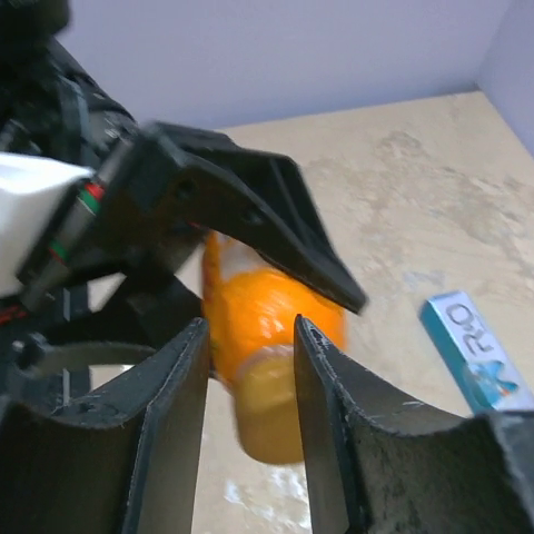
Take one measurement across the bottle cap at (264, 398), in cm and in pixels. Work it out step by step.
Actual size ≈ 4.0 cm
Opposite edges: (260, 350), (271, 463)
Size in the image = √((271 − 260)² + (463 − 350)²) = 114 px
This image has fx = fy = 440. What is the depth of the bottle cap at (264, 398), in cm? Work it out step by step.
Distance from the camera = focal length × actual size / size in the image = 440 × 4.0 / 114 = 15.4 cm
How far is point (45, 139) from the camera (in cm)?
17.0
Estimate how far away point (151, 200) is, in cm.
12.9
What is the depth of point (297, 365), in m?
0.134
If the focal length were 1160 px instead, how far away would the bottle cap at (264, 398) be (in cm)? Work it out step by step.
Distance from the camera = focal length × actual size / size in the image = 1160 × 4.0 / 114 = 40.7 cm
